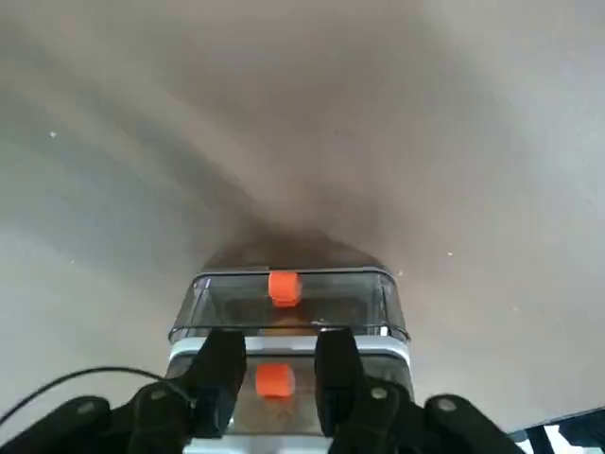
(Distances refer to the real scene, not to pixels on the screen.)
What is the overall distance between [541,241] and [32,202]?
11.34 inches

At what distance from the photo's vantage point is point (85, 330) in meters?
0.284

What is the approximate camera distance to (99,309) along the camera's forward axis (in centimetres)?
26.6

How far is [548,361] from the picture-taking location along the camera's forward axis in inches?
11.05

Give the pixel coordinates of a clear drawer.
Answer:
[288,311]

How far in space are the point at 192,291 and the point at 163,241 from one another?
0.114 feet

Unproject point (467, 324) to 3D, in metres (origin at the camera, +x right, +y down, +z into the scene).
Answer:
(0.114, 0.066, 0.255)

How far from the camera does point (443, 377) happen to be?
0.995 ft

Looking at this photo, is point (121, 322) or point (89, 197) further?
point (121, 322)

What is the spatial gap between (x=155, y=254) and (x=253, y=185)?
0.085 meters

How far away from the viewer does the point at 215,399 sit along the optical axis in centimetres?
10.4

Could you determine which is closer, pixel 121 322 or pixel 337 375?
pixel 337 375

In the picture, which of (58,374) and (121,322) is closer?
(121,322)

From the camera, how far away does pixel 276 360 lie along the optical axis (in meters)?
0.181

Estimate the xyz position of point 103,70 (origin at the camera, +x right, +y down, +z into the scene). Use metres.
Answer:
(-0.087, -0.069, 0.156)

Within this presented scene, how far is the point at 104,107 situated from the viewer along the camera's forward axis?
0.167 meters

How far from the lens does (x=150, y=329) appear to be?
0.916ft

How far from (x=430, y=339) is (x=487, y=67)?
191 mm
